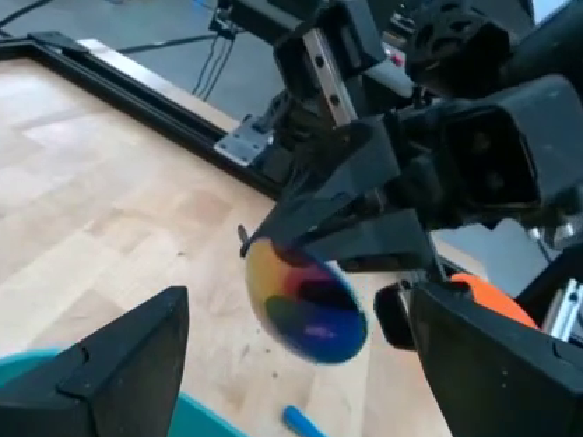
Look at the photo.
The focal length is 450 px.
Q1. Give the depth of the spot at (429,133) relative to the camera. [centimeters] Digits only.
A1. 21.8

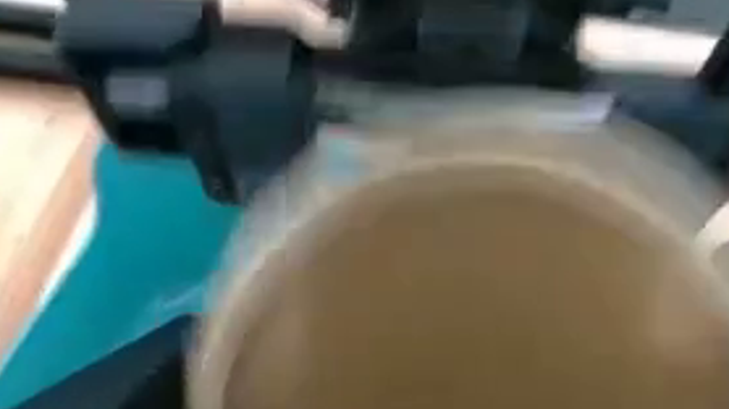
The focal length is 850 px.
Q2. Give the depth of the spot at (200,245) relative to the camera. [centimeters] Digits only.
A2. 47.0

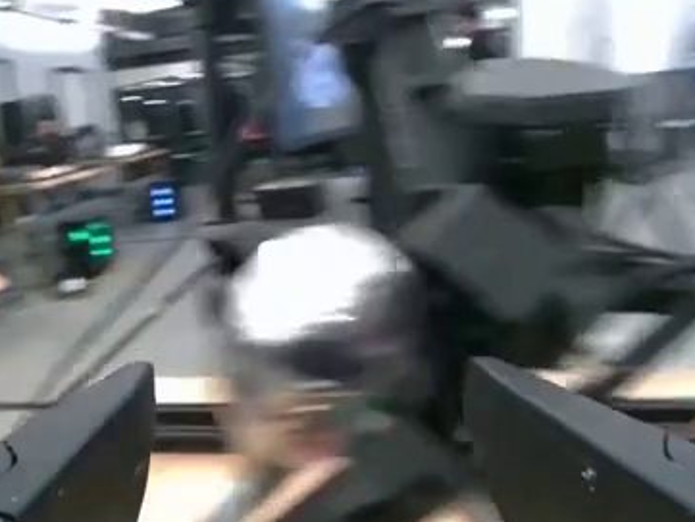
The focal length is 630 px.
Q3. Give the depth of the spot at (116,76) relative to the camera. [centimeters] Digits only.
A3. 568.7

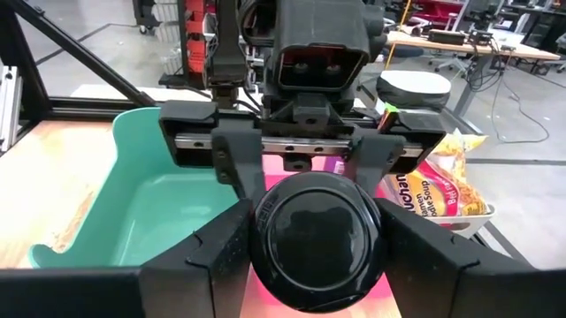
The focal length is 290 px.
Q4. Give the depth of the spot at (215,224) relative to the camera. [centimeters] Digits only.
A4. 8.0

